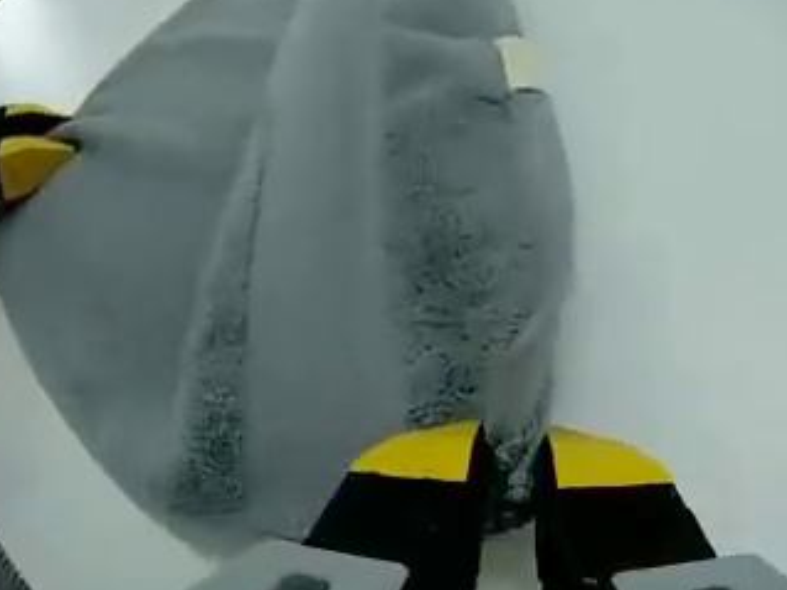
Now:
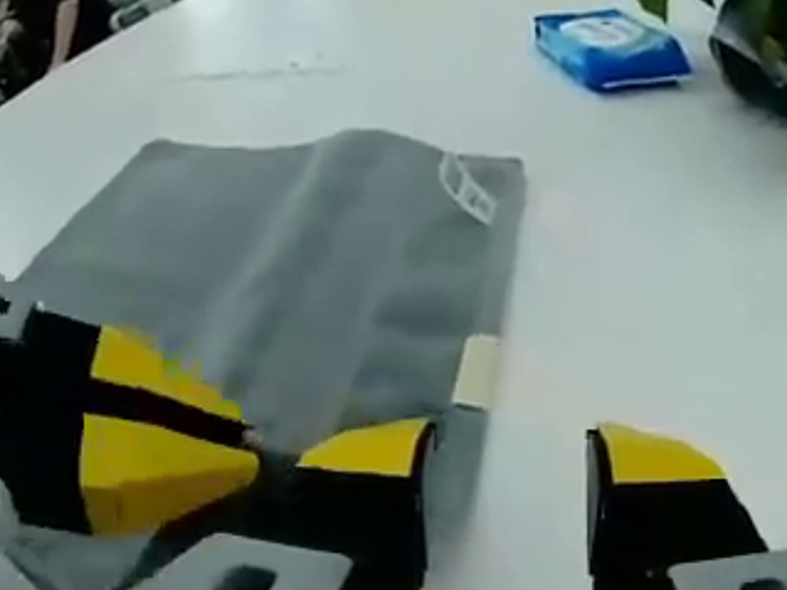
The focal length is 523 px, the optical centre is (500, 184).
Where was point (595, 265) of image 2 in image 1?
out of view
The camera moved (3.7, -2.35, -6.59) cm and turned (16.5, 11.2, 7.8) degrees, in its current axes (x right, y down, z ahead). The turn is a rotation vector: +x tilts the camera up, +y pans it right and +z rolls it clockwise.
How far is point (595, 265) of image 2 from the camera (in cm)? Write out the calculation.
In image 1: out of view, so can't triangulate
Estimated depth ≈ 28.0 cm
